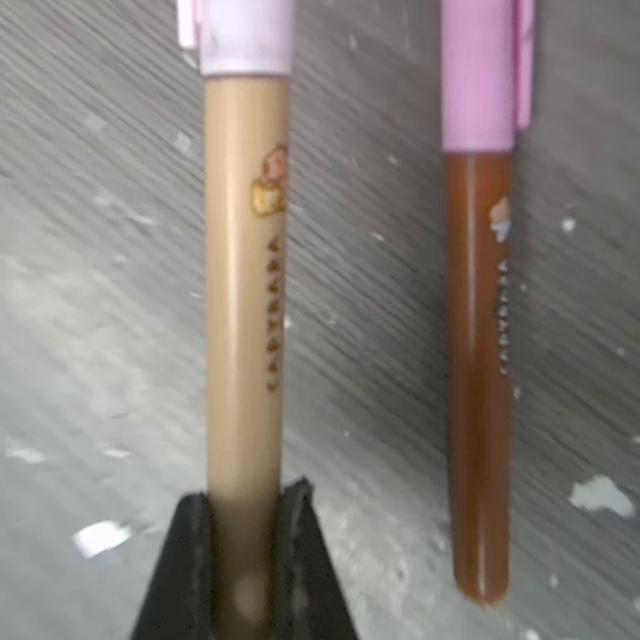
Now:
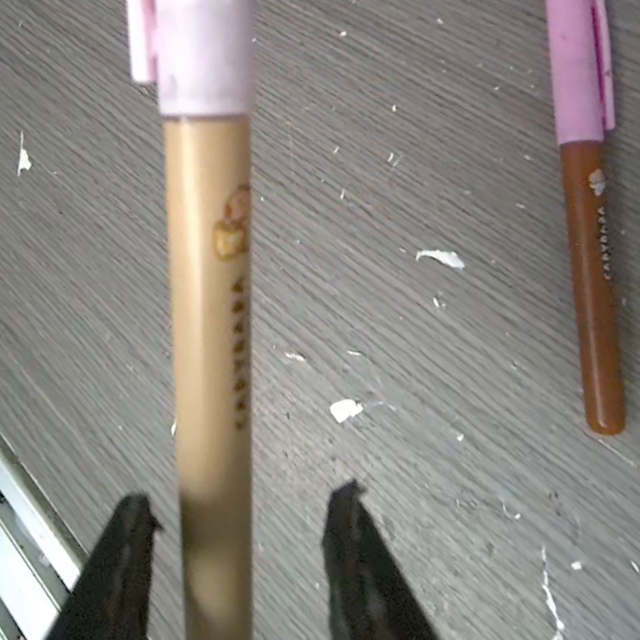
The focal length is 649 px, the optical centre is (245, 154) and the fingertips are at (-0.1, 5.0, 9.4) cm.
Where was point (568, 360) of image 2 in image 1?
[430, 474]
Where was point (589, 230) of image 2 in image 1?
[482, 294]
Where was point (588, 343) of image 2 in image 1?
[465, 470]
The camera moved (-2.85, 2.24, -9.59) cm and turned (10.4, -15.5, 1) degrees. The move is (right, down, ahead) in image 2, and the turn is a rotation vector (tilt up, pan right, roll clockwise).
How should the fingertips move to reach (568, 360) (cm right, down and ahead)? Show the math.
Same point in image 1: (430, 474)
Lens distortion: small
With the camera's turn undone = (430, 474) rotated by (-10.4, 15.5, -1) degrees = (691, 692)
Disparity in y = 692 - 360 = 332 px
Pixels from centre = 692 - 154 = 538 px
Depth = (focal length × move down - pixels from centre × move ahead) / disparity = (649 × 2.24 - 538 × (-9.59)) / 332 = (1453.76 - (-5159.42)) / 332 = 6613.18 / 332 = 19.9 cm
Right of the camera ≈ 9.9 cm
Down from the camera ≈ 5.9 cm
From the fingertips = (right, down, depth) - fingertips = (9.9, 5.9, 19.9) - (-0.1, 5.0, 9.4) = (10.0, 0.9, 10.5) cm
Between the fingers? no
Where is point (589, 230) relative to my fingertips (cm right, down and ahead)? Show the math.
Same point in image 1: (482, 294)
Lens distortion: small
With the camera's turn undone = (482, 294) rotated by (-10.4, 15.5, -1) degrees = (739, 452)
Disparity in y = 452 - 230 = 222 px
Pixels from centre = 452 - 154 = 298 px
Depth = (focal length × move down - pixels from centre × move ahead) / disparity = (649 × 2.24 - 298 × (-9.59)) / 222 = (1453.76 - (-2857.82)) / 222 = 4311.58 / 222 = 19.4 cm
Right of the camera ≈ 10.3 cm
Down from the camera ≈ 2.1 cm
From the fingertips = (right, down, depth) - fingertips = (10.3, 2.1, 19.4) - (-0.1, 5.0, 9.4) = (10.4, -2.9, 10.0) cm
Between the fingers? no
